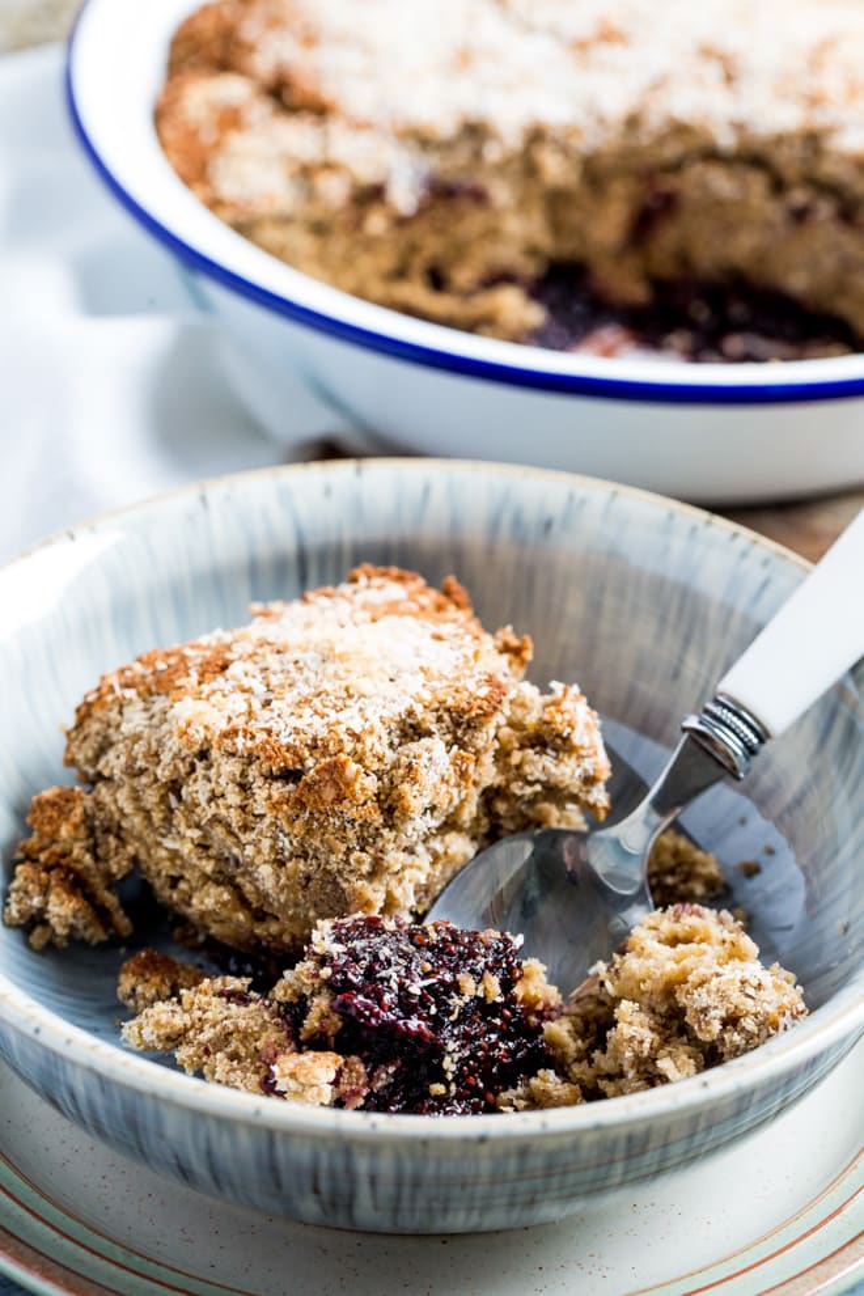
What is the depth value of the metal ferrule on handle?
Roughly 427 millimetres.
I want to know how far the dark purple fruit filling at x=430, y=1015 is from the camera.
The camera is 380 millimetres from the dark purple fruit filling at x=430, y=1015.
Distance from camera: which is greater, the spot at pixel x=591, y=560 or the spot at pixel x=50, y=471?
The spot at pixel x=50, y=471 is the more distant one.
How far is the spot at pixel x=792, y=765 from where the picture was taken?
It's about 443 millimetres away.
